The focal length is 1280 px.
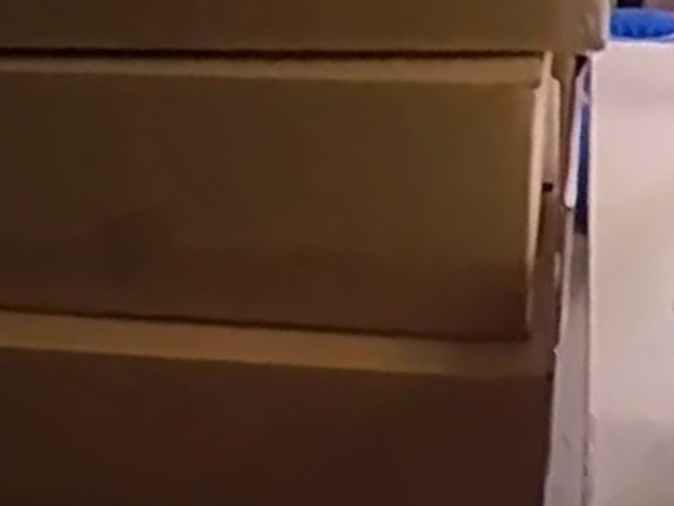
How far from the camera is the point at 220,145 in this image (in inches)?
37.80

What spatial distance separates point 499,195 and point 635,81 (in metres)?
0.301

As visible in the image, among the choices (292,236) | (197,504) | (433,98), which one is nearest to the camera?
(433,98)

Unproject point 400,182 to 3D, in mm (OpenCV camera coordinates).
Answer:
(46, -52, 938)

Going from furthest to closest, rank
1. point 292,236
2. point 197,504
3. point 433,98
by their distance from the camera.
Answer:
point 197,504
point 292,236
point 433,98

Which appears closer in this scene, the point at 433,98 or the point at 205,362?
the point at 433,98

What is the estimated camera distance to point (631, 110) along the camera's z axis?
3.699 feet

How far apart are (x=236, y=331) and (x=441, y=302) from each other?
16.8 cm

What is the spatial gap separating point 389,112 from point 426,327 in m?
0.175

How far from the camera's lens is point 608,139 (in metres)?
1.125

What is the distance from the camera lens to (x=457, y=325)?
969 millimetres

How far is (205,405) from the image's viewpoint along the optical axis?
1053mm

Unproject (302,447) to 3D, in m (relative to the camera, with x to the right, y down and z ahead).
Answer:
(-0.028, 0.159, 1.050)

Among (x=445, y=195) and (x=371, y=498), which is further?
(x=371, y=498)

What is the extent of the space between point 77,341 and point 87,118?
7.70 inches

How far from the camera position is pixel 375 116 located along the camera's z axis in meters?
0.914

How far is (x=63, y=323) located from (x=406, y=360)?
0.287 m

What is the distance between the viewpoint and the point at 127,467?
3.712 ft

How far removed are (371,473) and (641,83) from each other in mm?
418

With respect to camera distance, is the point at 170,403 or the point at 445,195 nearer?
the point at 445,195

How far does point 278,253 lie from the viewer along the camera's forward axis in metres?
1.002

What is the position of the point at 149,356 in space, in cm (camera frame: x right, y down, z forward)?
(-15.0, 8.3, 102.6)

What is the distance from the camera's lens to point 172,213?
3.281 ft
